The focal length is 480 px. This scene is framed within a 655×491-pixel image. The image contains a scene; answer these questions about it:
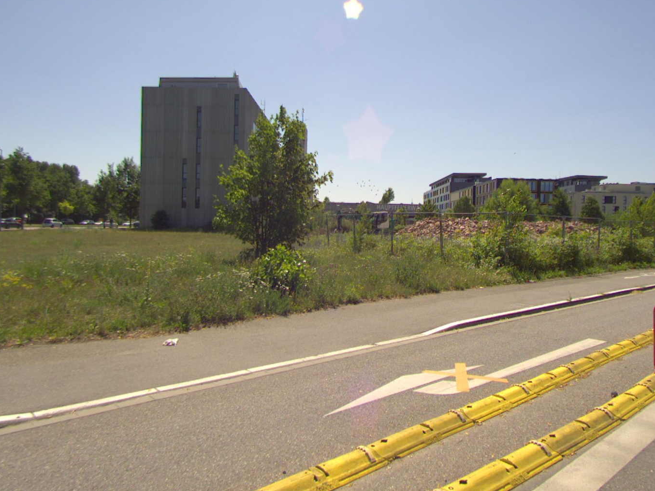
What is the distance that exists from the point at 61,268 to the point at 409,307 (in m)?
7.41

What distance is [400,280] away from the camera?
10993 millimetres

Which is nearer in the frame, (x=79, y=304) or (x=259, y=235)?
(x=79, y=304)

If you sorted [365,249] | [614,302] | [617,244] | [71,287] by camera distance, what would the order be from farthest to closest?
[365,249] > [617,244] > [614,302] > [71,287]

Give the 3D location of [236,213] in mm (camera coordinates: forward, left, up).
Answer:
(15964, 3044, 1022)

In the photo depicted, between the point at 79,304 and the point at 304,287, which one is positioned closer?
the point at 79,304

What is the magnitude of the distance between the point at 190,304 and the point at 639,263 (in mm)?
19897

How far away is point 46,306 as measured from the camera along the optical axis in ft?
23.4

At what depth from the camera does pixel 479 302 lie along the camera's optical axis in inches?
378

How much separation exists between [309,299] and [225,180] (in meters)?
9.30

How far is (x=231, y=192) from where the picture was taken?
55.5 ft

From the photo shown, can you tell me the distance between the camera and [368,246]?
23747mm

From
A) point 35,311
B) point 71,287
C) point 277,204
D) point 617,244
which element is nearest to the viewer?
point 35,311

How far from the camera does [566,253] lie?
16516 millimetres

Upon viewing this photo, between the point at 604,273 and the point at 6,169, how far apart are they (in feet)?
196

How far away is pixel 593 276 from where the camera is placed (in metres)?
15.5

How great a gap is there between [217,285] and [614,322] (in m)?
6.90

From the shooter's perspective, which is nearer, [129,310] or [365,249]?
[129,310]

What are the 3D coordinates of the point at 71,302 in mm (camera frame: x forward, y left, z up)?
(7456, 3951, -845)

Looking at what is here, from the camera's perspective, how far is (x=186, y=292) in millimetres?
8471

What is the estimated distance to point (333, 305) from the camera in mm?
8879

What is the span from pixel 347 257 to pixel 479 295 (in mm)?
9810

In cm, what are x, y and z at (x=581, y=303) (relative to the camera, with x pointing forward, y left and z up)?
(1047, -554, -121)
